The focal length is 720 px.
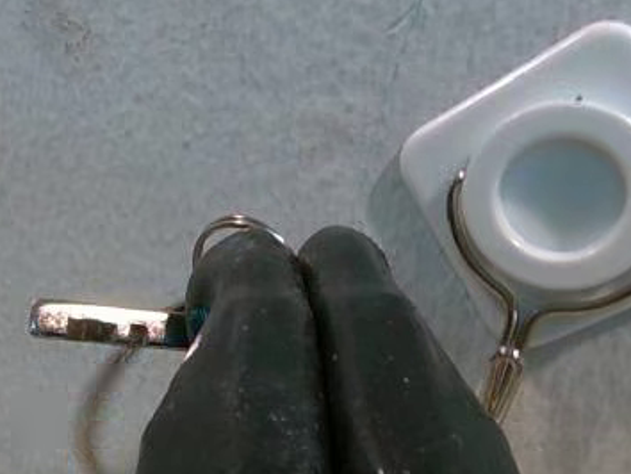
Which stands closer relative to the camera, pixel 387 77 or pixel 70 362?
pixel 387 77

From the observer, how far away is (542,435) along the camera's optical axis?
4.84 inches

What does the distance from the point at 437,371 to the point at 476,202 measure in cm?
5.4

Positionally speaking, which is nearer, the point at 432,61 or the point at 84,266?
the point at 432,61

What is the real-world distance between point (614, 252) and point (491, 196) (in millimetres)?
20

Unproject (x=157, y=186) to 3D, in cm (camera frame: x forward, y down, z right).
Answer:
(14.7, -1.1, -3.3)

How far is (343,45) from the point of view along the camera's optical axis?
0.129 meters

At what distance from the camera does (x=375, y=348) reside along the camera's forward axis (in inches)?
2.83

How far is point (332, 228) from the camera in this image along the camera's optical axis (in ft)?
0.409

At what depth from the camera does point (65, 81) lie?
153 mm

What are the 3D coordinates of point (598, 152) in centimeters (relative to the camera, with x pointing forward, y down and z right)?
(11.2, -1.3, 4.2)

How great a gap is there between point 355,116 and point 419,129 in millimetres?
12

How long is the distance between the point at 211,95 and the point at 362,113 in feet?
0.104

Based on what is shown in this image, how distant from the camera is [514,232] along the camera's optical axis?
4.68 inches

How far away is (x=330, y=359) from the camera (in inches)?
2.83

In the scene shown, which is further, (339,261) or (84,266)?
(84,266)

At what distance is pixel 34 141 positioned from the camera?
0.519 ft
